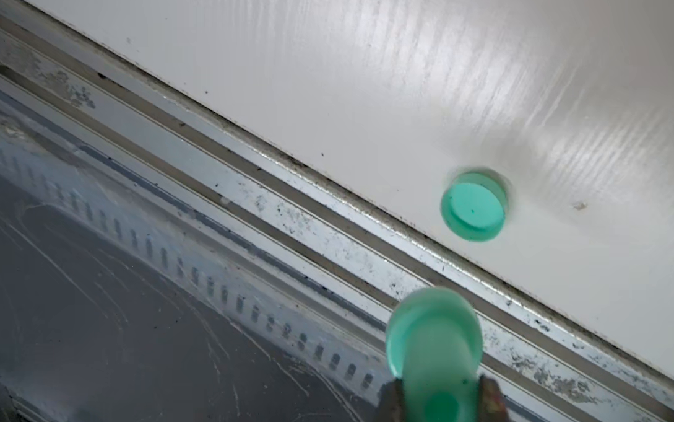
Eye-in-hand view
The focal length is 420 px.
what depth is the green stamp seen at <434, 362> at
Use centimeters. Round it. 10 centimeters
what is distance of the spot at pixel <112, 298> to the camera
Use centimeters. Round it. 35 centimeters
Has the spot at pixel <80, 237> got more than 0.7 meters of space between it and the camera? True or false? false
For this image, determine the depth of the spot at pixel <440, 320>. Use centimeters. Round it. 12 centimeters
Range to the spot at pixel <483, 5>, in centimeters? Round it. 12 centimeters
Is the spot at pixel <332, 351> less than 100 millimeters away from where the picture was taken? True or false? false
